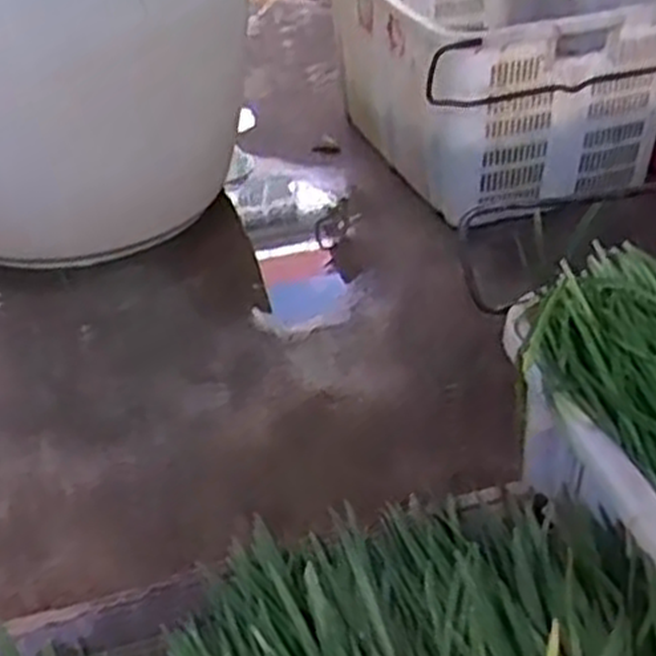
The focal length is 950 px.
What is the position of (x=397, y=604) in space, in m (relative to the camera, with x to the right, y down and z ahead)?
(0.048, 0.192, 0.656)

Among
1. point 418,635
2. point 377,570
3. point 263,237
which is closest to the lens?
point 418,635

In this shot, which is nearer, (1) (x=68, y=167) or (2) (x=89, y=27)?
(2) (x=89, y=27)

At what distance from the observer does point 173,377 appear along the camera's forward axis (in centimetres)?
136.6

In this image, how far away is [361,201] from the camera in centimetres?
184.5

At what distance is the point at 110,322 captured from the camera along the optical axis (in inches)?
57.74

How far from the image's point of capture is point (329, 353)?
1352 millimetres

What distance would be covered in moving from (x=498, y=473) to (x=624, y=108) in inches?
27.00

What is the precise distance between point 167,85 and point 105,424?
0.534 meters

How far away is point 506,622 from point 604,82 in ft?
3.603

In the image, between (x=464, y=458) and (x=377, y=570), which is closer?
(x=377, y=570)

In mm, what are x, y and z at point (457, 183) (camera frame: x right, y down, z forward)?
(213, -237, 1579)

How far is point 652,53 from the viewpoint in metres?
1.489

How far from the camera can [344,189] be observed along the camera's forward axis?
1.885 m

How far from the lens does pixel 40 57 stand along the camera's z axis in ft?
4.678

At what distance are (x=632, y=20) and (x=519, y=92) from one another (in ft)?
0.608

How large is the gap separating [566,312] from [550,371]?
0.048m

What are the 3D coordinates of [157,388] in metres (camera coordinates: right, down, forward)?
(-0.242, 0.086, 1.346)

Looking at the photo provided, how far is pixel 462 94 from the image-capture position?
4.744ft

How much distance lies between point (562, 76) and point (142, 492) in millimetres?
878

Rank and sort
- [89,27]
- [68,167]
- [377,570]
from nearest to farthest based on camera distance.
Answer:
[377,570] < [89,27] < [68,167]

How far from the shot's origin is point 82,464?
4.048 ft

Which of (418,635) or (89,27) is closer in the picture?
(418,635)
